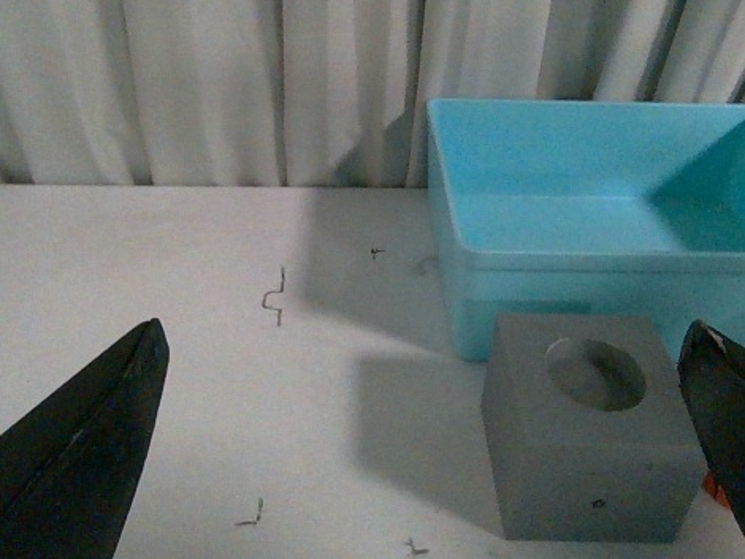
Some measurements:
In image space, the end effector points at the round-hole gray cube at x=595, y=450 after moving down.
Laterally, the round-hole gray cube at x=595, y=450 lies away from the gripper tips by 0.103 m right.
The forward offset of the round-hole gray cube at x=595, y=450 from the gripper's fingertips along the approach axis is 0.115 m.
